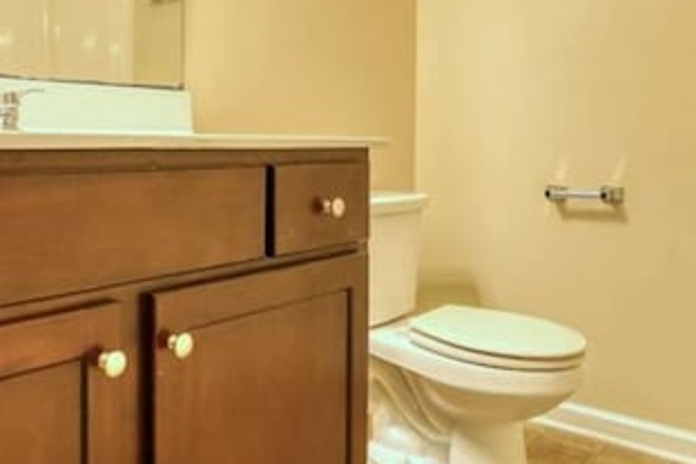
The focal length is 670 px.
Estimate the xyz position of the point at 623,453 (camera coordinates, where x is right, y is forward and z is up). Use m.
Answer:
(0.75, 2.07, -0.60)

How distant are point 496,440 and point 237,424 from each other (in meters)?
0.91

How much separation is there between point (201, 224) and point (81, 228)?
0.62ft

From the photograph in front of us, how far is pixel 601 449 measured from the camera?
2099mm

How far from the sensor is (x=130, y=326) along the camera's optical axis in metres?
0.82

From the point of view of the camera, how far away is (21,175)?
27.1 inches

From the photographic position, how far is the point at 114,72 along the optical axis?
135 cm

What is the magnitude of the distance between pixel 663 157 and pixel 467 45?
0.66m

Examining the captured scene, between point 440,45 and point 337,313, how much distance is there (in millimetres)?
1382

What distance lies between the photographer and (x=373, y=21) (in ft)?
6.83

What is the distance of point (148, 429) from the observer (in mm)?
854

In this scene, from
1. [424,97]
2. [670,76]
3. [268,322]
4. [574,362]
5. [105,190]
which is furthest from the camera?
[424,97]

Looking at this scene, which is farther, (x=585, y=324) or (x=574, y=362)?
(x=585, y=324)

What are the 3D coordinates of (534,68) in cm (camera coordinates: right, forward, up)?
(56, 210, 51)

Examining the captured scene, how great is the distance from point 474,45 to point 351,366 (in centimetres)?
136

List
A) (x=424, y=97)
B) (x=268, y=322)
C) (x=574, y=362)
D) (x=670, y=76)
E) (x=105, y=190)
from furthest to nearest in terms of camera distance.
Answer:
(x=424, y=97) → (x=670, y=76) → (x=574, y=362) → (x=268, y=322) → (x=105, y=190)

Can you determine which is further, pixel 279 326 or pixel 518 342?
pixel 518 342

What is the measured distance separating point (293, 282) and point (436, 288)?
1.25 meters

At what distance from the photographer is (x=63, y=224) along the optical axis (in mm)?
734

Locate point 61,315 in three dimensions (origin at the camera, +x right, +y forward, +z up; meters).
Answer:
(-0.33, 0.74, -0.09)

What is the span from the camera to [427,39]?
2280mm

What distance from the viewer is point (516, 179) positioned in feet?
7.12
